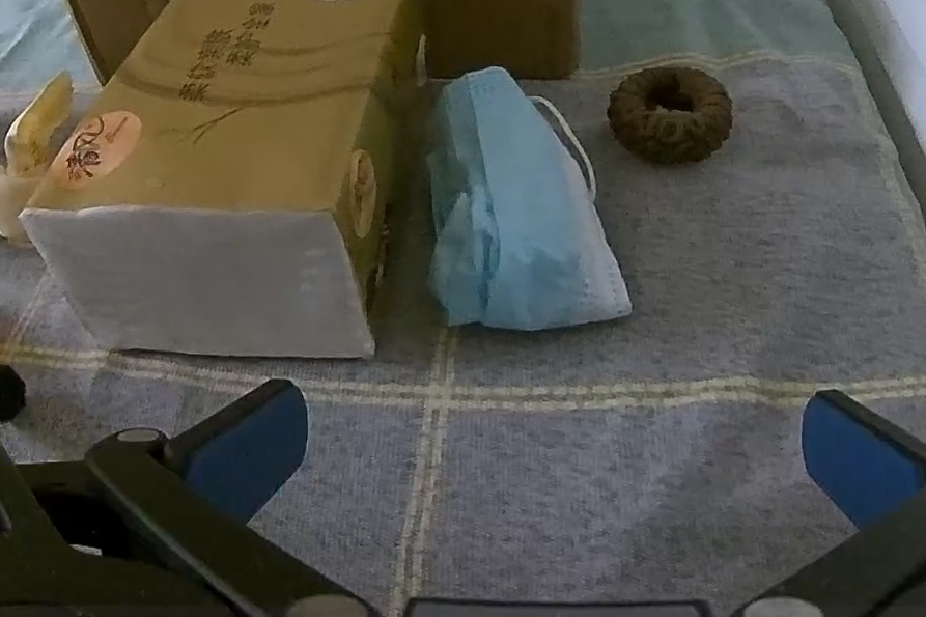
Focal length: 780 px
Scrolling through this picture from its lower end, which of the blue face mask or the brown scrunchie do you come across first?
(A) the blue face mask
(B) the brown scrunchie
(A)
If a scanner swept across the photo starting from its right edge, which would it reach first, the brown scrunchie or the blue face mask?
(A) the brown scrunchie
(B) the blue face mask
(A)
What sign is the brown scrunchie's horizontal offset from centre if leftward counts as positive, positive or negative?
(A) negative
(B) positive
(A)
